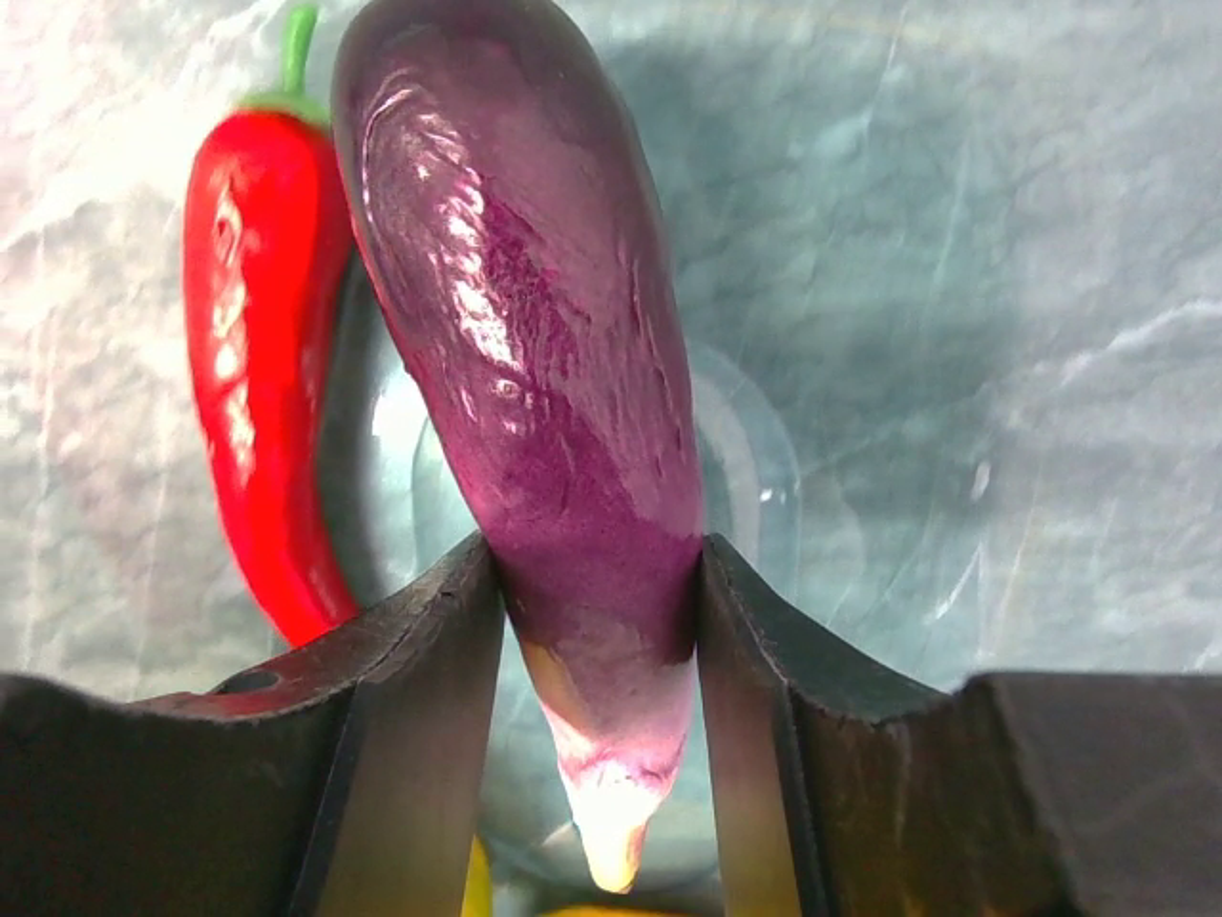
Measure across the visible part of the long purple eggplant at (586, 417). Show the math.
Physical size ≈ 3.8 cm
Edges: (449, 461), (688, 385)
Apparent size = √((688 - 449)² + (461 - 385)²) = 251 px
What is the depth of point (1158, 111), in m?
0.15
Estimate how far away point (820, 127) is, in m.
0.15
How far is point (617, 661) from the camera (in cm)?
12.7
